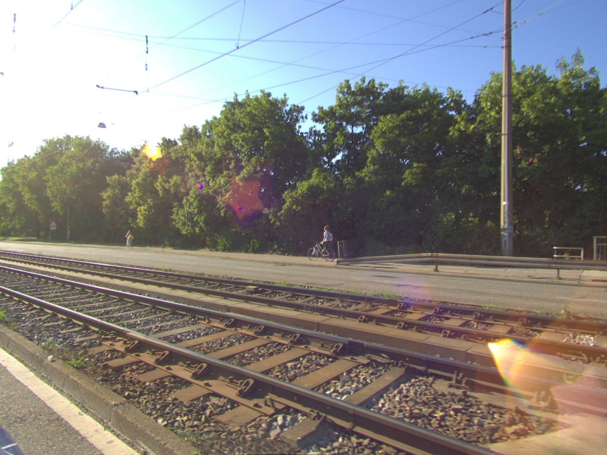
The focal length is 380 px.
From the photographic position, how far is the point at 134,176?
44187mm

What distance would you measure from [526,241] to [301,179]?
15.7m

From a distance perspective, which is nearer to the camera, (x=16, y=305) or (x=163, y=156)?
(x=16, y=305)

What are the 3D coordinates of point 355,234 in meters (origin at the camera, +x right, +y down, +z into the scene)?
(3.08, 0.40, 23.03)

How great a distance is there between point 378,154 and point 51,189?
5056 cm

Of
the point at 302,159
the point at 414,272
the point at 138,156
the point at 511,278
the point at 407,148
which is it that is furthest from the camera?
the point at 138,156

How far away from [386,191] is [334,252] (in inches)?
202

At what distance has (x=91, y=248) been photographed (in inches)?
2023

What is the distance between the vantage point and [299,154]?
27.7m

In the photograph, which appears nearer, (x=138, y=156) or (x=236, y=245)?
(x=236, y=245)

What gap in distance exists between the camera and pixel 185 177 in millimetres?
36741

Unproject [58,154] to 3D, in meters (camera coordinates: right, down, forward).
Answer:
(-41.52, -12.09, 61.30)

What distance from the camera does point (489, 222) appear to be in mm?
19882

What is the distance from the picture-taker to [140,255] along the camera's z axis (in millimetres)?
34246

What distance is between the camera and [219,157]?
3178 centimetres

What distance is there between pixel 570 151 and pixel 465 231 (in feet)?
19.3

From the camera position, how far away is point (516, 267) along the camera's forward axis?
13972mm

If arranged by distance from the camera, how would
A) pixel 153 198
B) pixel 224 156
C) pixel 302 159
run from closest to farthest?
pixel 302 159 < pixel 224 156 < pixel 153 198

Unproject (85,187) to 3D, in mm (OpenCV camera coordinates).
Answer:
(-29643, -5288, 49433)

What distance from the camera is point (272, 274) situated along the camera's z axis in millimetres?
16919

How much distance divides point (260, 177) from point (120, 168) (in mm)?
32061

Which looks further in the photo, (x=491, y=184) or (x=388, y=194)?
(x=388, y=194)

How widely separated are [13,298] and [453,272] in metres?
15.9
